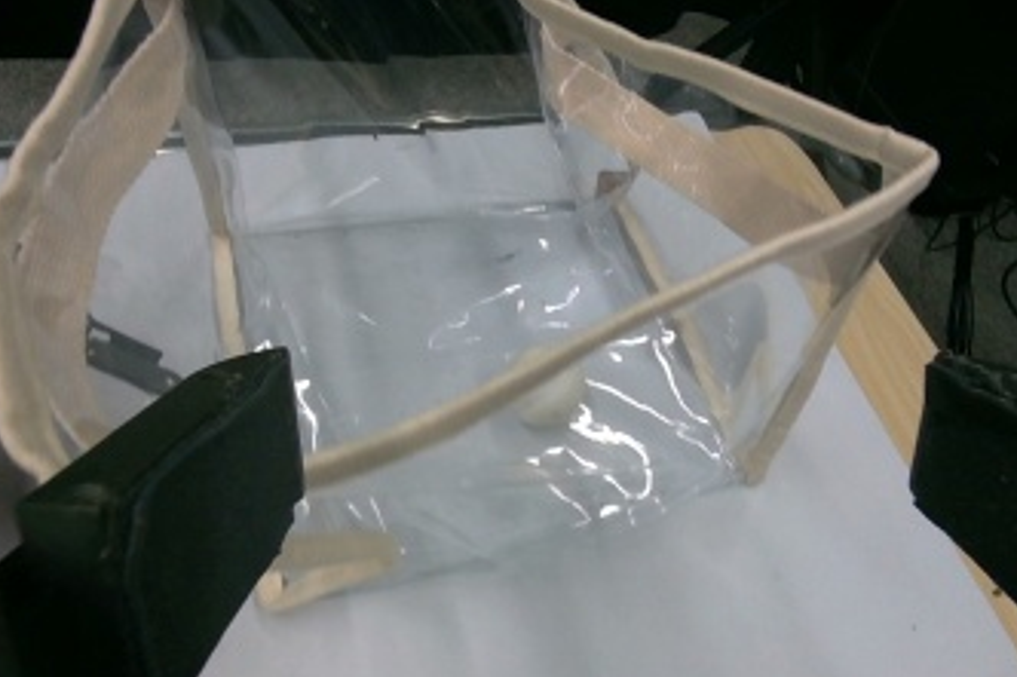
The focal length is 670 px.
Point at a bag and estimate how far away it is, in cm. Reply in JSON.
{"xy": [549, 283], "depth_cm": 39.4}
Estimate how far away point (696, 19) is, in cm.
151.7
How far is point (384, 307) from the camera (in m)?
0.36
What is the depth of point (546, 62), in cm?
28.4
